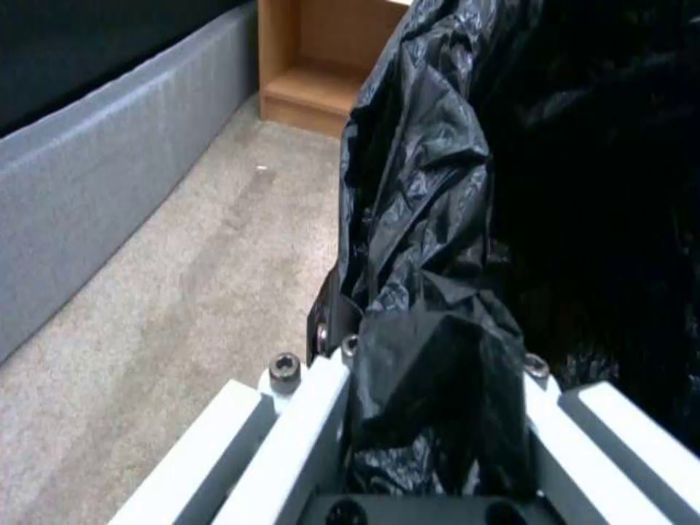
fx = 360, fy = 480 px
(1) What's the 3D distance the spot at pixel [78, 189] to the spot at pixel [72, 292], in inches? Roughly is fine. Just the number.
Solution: 5
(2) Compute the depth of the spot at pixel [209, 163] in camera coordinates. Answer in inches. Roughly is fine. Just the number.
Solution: 31
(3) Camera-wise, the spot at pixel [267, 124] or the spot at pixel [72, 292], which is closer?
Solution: spot at pixel [72, 292]
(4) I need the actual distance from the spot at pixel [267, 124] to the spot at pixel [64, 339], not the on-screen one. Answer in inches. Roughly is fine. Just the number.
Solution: 24
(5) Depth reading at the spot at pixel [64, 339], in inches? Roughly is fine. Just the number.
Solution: 19
